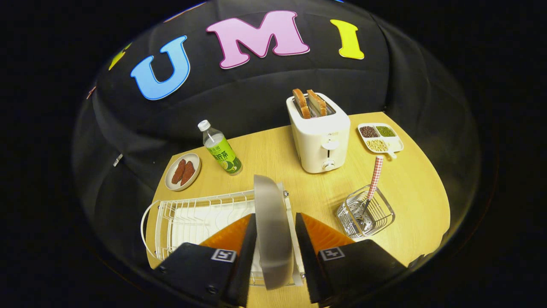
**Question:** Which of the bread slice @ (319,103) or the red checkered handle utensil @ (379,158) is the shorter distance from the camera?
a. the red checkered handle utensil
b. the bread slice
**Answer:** a.

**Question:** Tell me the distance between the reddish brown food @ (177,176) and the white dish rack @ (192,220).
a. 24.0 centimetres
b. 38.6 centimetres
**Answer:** a.

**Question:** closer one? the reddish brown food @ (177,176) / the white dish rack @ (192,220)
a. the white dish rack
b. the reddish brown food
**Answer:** a.

